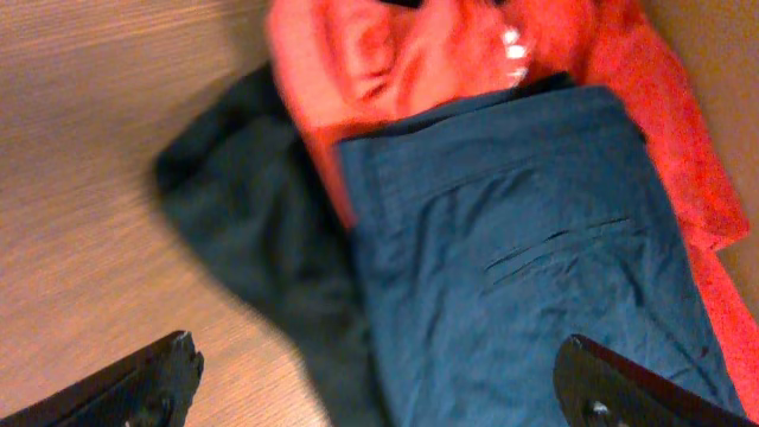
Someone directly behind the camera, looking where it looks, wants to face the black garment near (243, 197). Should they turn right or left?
left
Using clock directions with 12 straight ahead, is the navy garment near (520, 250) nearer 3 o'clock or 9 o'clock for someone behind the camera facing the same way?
3 o'clock
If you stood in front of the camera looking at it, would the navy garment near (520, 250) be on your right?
no
